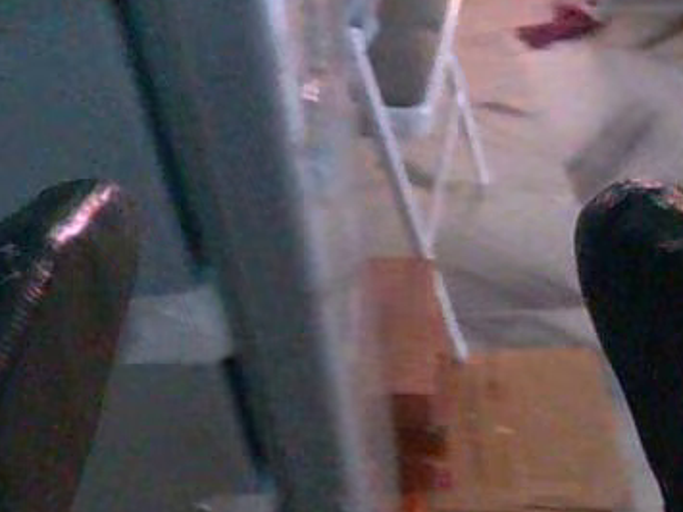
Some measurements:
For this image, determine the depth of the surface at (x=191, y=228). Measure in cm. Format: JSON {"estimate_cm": 26}
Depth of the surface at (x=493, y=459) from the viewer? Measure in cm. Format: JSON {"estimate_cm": 99}
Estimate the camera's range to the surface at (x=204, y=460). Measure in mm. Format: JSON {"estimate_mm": 342}
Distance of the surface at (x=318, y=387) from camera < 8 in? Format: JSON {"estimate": false}
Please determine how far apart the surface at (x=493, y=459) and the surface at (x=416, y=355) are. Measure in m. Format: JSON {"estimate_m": 0.21}
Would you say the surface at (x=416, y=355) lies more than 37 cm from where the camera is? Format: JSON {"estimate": true}
